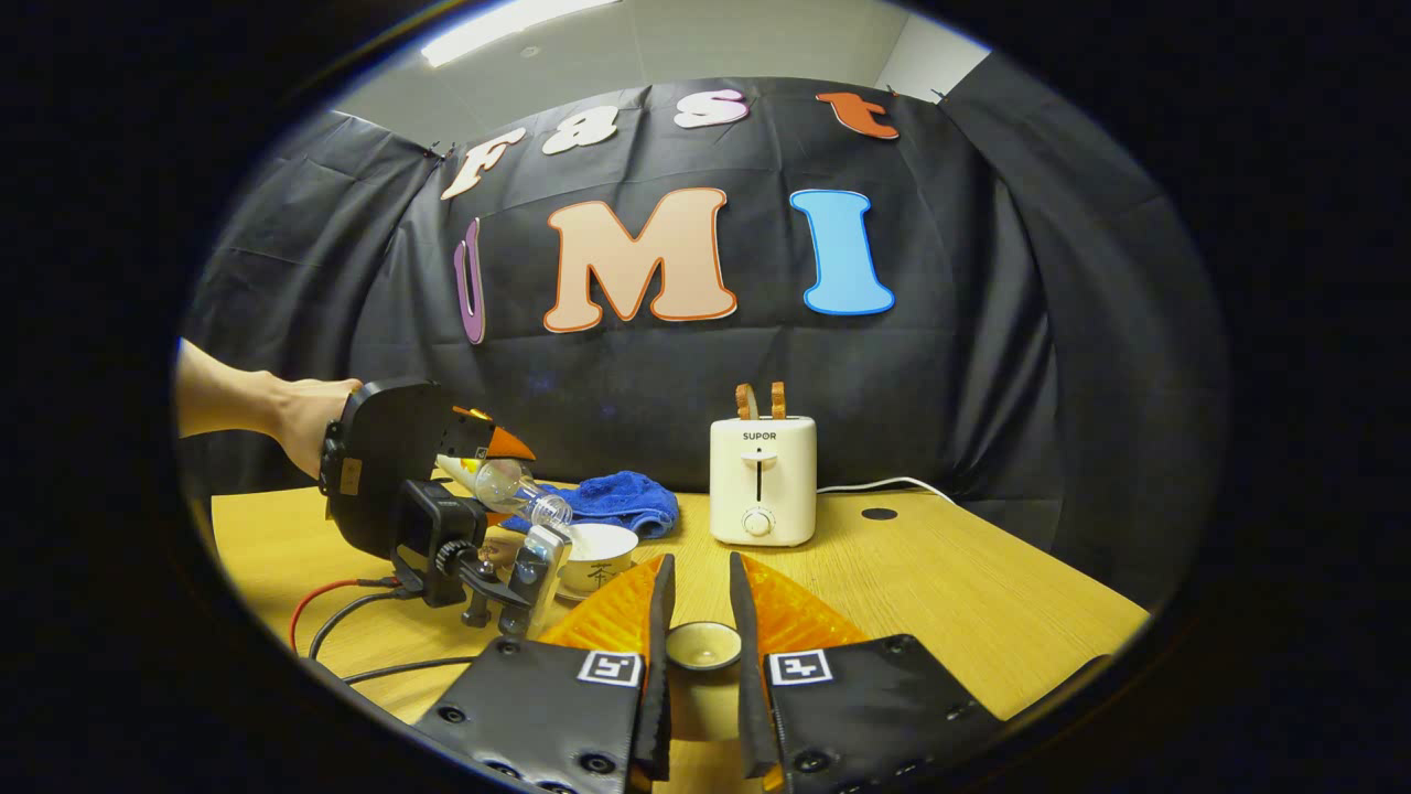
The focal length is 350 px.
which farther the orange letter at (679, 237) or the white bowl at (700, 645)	The orange letter
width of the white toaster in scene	12.3 centimetres
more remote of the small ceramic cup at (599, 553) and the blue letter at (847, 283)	The blue letter
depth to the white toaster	38.1 centimetres
